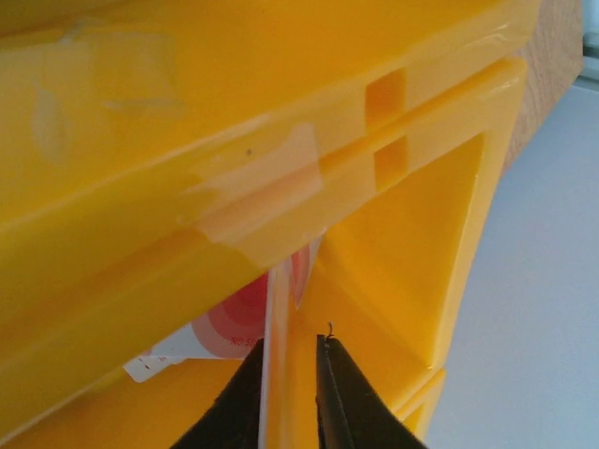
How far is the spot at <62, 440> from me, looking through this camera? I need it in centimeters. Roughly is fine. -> The camera sees the spot at <62, 440> at a depth of 13 cm.
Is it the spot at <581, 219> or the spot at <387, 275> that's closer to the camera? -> When the spot at <581, 219> and the spot at <387, 275> are compared by distance to the camera, the closer is the spot at <387, 275>.
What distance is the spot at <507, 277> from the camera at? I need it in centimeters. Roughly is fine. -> The spot at <507, 277> appears at a camera distance of 30 cm.
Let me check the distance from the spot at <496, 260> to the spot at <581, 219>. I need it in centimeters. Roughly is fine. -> The distance separating the spot at <496, 260> and the spot at <581, 219> is roughly 7 cm.
